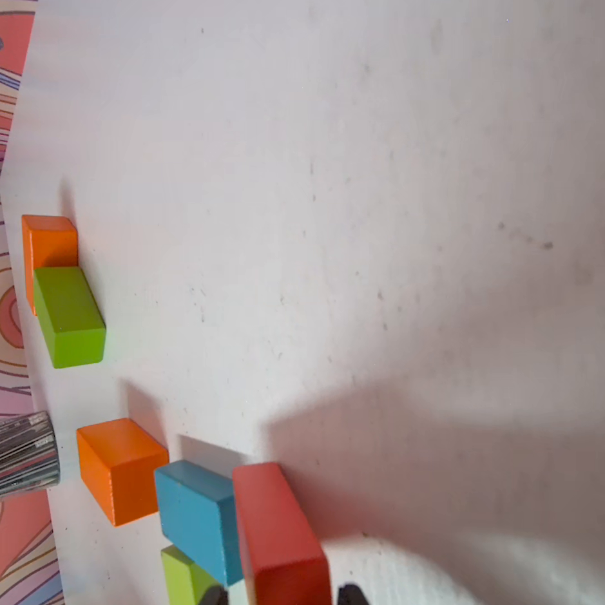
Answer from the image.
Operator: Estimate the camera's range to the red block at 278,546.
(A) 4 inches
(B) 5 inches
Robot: (A)
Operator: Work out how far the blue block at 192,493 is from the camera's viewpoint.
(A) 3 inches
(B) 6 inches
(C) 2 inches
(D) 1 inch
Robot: (B)
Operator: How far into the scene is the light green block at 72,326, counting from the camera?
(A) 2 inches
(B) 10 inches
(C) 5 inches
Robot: (B)
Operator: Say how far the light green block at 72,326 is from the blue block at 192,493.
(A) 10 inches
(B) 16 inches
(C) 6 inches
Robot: (C)
